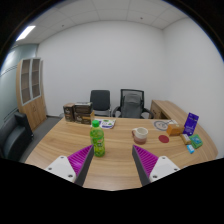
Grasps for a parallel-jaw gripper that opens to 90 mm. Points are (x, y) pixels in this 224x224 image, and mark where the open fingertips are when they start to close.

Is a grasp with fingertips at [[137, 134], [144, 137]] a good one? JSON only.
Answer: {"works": false, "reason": "too_narrow"}

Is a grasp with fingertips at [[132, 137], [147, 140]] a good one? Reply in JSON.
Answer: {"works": false, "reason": "slips"}

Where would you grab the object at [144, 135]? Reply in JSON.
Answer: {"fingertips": [[134, 133], [148, 136]]}

